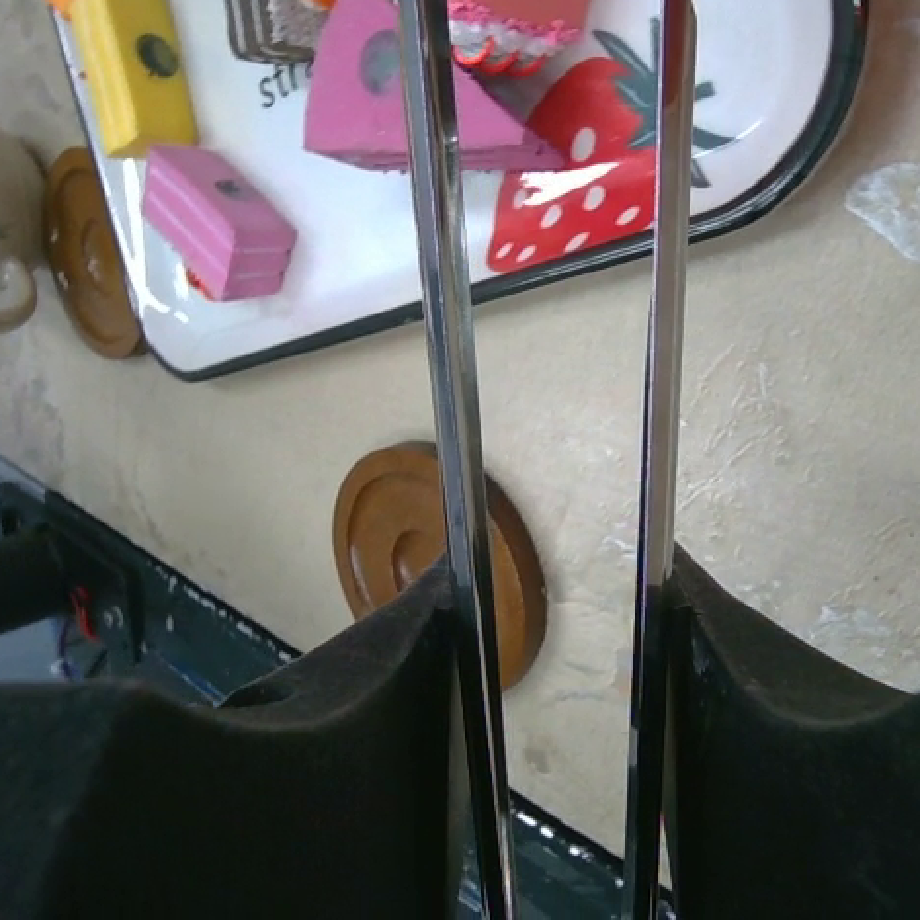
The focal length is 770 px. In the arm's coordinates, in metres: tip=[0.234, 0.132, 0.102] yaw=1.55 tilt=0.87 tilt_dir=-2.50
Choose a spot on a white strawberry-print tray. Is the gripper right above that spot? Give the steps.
White strawberry-print tray: pixel (780, 61)
Spot straight below the gripper: (756, 451)
Error right in the image ≈ 0.005 m
Error up in the image ≈ 0.101 m
Image right, in the arm's axes = (cos(yaw), sin(yaw)) = (cos(1.55), sin(1.55)) = (0.021, 1.000)
Image up, in the arm's axes = (-sin(yaw), cos(yaw)) = (-1.000, 0.021)
Move = error right · image right + error up · image up = 0.005 · (0.021, 1.000) + 0.101 · (-1.000, 0.021) = (-0.101, 0.007) m
Goal = tip + move = (0.234, 0.132) + (-0.101, 0.007) = (0.133, 0.139) m
Distance to move = √((-0.101)² + 0.007²) = 0.101 m
Lined up (within 0.02 m)? 0.101 ≥ 0.02, so no
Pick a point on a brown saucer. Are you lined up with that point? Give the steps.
Brown saucer: pixel (81, 247)
Spot straight below the gripper: (756, 451)
Error right in the image ≈ -0.387 m
Error up in the image ≈ 0.067 m
Image right, in the arm's axes = (cos(yaw), sin(yaw)) = (cos(1.55), sin(1.55)) = (0.021, 1.000)
Image up, in the arm's axes = (-sin(yaw), cos(yaw)) = (-1.000, 0.021)
Move = error right · image right + error up · image up = -0.387 · (0.021, 1.000) + 0.067 · (-1.000, 0.021) = (-0.075, -0.386) m
Goal = tip + move = (0.234, 0.132) + (-0.075, -0.386) = (0.159, -0.254) m
Distance to move = √((-0.075)² + (-0.386)²) = 0.393 m
Lined up (within 0.02 m)? 0.393 ≥ 0.02, so no
